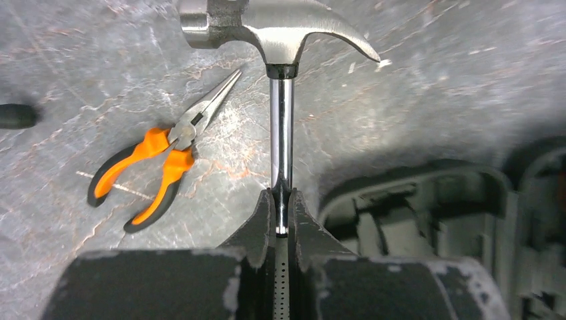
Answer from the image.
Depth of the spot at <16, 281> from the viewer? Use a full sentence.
From the viewpoint of this photo, the spot at <16, 281> is 10.7 inches away.
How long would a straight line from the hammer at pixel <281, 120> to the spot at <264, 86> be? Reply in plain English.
Straight-line distance, the hammer at pixel <281, 120> to the spot at <264, 86>: 3.9 inches.
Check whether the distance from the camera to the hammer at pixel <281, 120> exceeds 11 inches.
no
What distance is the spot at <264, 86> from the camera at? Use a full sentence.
The estimated depth of the spot at <264, 86> from the camera is 8.4 inches.
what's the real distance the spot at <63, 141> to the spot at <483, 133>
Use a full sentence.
Between the spot at <63, 141> and the spot at <483, 133>, the distance is 13.0 inches.
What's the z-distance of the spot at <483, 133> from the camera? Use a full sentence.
From where the picture was taken, the spot at <483, 133> is about 8.8 inches away.
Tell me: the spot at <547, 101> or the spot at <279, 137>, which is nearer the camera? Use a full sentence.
The spot at <547, 101> and the spot at <279, 137> differ in depth, and the closer of them is the spot at <279, 137>.
